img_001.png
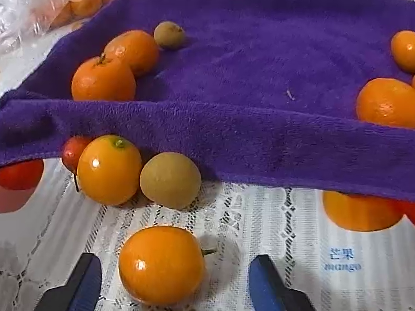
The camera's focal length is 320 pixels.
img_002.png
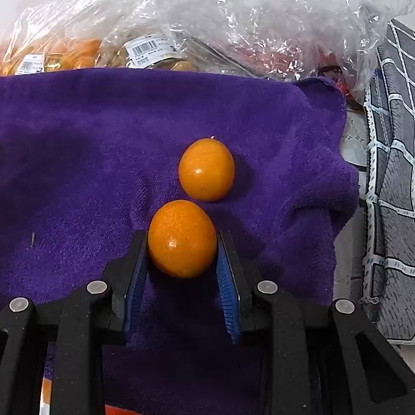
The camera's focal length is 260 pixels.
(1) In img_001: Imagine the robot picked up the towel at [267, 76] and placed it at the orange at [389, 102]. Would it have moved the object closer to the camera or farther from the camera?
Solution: Closer.
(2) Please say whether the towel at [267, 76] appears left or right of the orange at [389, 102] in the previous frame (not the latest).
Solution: Left.
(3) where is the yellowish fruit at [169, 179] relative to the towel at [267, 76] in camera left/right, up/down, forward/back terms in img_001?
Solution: Left 6.5 centimeters, down 6.9 centimeters, back 6.1 centimeters.
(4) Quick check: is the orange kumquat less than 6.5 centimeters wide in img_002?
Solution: Yes.
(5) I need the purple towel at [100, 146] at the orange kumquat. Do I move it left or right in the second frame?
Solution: Right.
